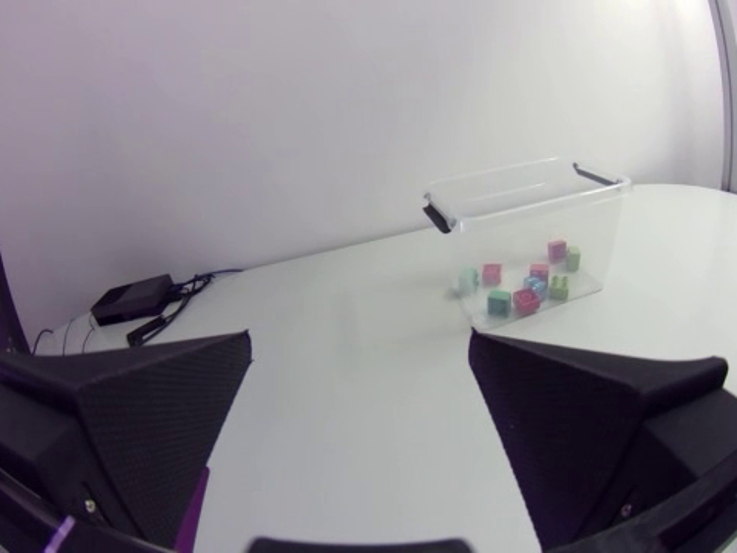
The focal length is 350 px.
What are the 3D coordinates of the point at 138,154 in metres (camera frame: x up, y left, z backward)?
(0.291, 0.565, -0.682)

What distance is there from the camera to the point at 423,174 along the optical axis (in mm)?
772

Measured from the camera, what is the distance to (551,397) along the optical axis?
2.56 inches

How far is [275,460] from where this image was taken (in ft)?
1.15

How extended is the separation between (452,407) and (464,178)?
1.127 ft

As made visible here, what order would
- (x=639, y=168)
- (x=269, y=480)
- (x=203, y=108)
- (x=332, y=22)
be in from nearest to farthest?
(x=269, y=480) < (x=332, y=22) < (x=203, y=108) < (x=639, y=168)

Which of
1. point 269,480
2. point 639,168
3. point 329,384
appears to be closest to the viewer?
point 269,480

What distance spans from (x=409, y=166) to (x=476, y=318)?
16.80 inches

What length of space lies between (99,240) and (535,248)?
3.448 ft

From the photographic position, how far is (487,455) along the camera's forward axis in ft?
1.00

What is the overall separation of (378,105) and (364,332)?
1.584 feet

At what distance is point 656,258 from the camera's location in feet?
1.57

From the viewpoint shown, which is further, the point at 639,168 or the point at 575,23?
the point at 639,168

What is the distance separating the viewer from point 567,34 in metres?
0.61

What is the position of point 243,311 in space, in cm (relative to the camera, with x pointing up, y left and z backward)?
(-7.2, 25.1, -66.8)

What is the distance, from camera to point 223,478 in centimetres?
33.2

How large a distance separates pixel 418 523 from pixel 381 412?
149 millimetres

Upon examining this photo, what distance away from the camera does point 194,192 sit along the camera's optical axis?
0.75 m

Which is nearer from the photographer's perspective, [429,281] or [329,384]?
[329,384]

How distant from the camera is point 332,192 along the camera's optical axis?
0.78m

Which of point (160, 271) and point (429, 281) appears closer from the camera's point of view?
point (429, 281)

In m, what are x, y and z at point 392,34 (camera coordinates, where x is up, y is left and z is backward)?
(0.512, -0.055, -0.611)

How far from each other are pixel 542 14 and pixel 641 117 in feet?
1.44
